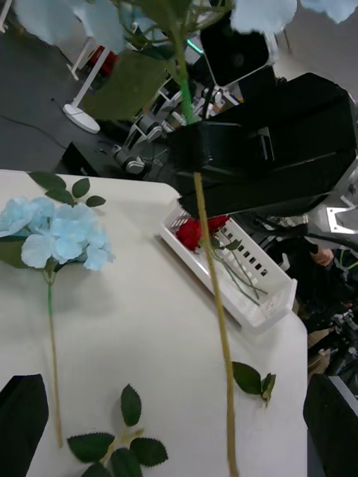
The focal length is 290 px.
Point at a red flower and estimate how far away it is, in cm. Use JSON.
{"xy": [189, 234], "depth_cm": 75.6}
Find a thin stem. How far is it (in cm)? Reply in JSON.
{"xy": [59, 428], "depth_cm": 28.3}
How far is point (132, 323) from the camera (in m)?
0.455
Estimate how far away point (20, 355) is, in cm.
30.9
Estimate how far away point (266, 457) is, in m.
0.436
